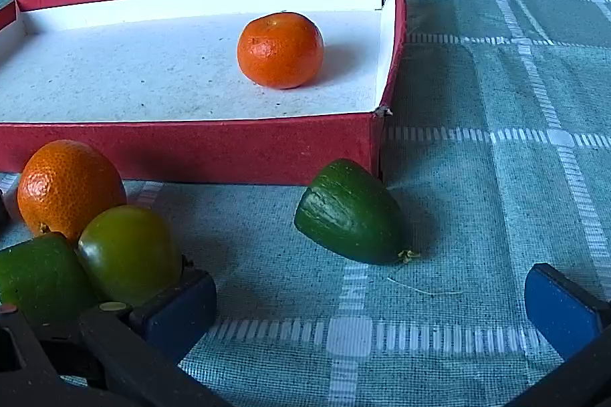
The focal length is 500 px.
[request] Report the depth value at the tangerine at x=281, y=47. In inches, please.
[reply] 9.3 in
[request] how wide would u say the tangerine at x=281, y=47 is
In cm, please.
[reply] 4.4 cm
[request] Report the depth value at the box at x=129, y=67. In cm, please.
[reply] 27.9 cm
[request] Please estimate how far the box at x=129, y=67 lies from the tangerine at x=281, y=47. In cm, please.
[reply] 11.4 cm
